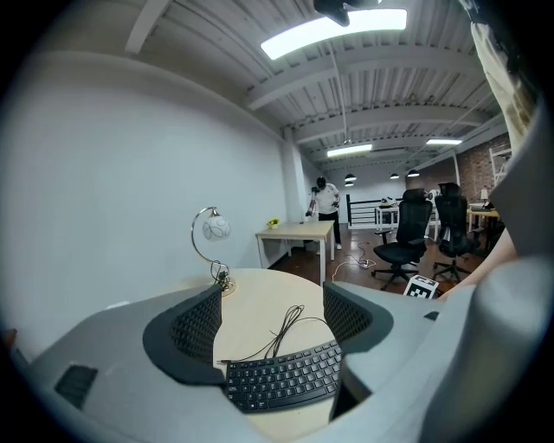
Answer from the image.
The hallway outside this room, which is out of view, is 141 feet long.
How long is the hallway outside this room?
141 feet

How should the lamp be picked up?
Gently, by its stem, avoiding the shade

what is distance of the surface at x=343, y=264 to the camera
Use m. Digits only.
2.19

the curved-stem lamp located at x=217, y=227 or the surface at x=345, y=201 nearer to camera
curved-stem lamp located at x=217, y=227

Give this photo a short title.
Gripper Over a Keyboard in an Office

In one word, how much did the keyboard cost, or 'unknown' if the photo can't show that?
Unknown

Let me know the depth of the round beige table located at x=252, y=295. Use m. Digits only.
0.54

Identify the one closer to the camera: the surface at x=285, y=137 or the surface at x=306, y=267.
surface at x=306, y=267

